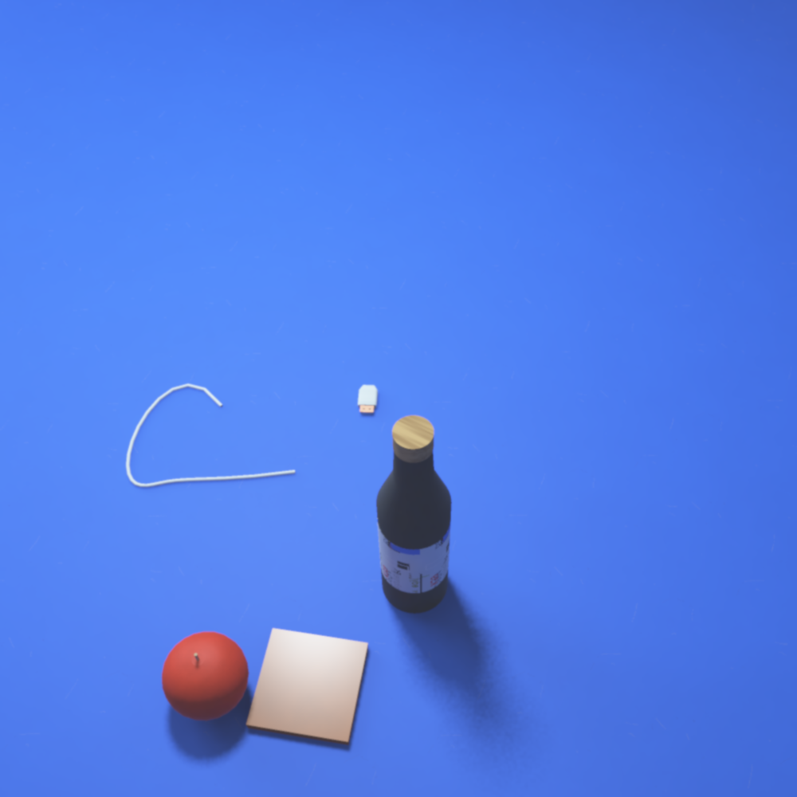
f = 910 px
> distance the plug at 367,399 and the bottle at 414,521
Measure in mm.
279 mm
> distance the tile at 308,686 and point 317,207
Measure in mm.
631 mm
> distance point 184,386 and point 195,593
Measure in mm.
247 mm
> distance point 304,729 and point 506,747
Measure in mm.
164 mm
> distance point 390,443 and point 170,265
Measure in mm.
381 mm
